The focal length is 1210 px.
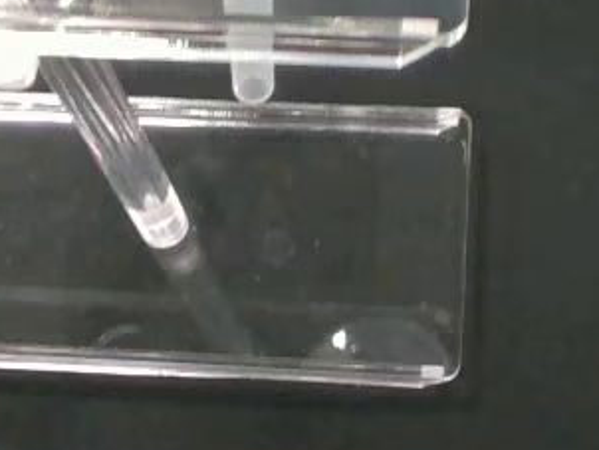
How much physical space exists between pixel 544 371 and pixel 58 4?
20.9 cm

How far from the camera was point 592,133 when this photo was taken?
0.40m

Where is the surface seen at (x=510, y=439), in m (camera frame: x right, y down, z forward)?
(0.064, 0.065, 0.365)

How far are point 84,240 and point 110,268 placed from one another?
14 mm

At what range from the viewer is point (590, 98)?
1.341 feet

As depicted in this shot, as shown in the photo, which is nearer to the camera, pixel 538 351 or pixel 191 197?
pixel 538 351

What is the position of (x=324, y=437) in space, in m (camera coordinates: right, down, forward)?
(0.008, 0.065, 0.371)

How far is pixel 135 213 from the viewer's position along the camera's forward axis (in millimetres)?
377

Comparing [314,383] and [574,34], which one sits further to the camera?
[574,34]

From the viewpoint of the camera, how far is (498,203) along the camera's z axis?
1.301 ft

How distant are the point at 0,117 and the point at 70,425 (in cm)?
11.4

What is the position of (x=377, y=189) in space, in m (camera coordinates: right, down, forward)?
(0.026, -0.012, 0.402)

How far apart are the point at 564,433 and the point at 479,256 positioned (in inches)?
2.49

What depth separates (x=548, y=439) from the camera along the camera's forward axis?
0.36 meters

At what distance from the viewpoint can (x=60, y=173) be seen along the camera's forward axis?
0.42 meters

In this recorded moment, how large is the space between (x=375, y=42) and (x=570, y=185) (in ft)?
0.65

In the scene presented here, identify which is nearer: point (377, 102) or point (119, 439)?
point (119, 439)

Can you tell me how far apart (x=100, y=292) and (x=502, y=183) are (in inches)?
5.38

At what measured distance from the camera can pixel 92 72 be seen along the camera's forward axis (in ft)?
1.00

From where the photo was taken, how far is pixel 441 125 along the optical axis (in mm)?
409

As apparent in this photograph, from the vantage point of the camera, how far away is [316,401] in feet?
1.23
